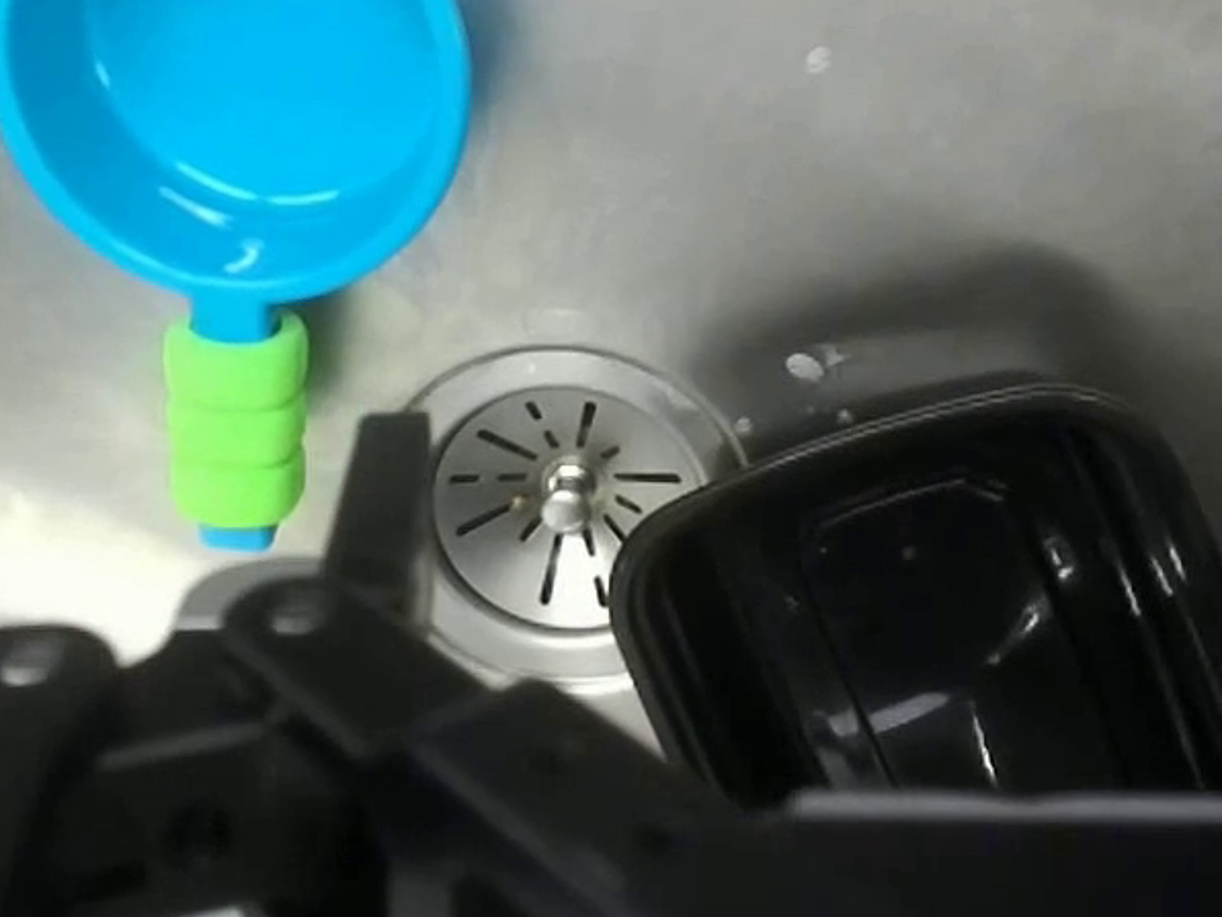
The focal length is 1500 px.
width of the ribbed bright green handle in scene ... 3.6 cm
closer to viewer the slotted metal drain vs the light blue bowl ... the light blue bowl
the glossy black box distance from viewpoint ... 42.7 cm
